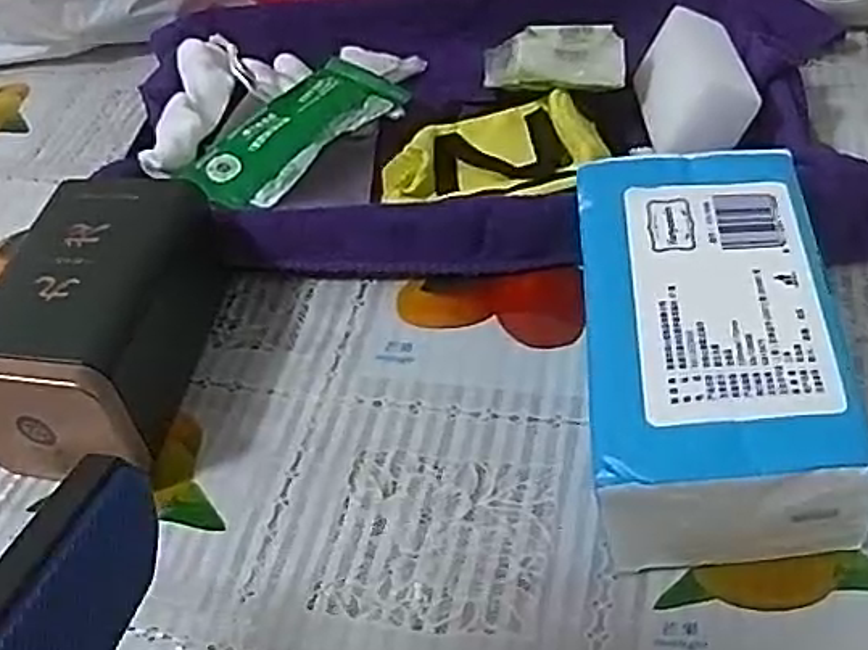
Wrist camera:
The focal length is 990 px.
If both were identical tools, which would look smaller to this wrist camera, the blue tissue pack at (720, 345) or the yellow-black pouch at (488, 153)? -> The yellow-black pouch
Suppose the lens is sharp at the distance of the blue tissue pack at (720, 345). Is the yellow-black pouch at (488, 153) blurry from being in front of the focus or behind the focus? -> Behind the focus
Is it wrong to say that the white sponge block at (698, 81) sits right of the green wipes pack at (292, 135) from the camera's point of view? -> No
Pushing the green wipes pack at (292, 135) in a straight line until it touches the yellow-black pouch at (488, 153): which way does the green wipes pack at (292, 135) travel in the camera's view, right or left? -> Right
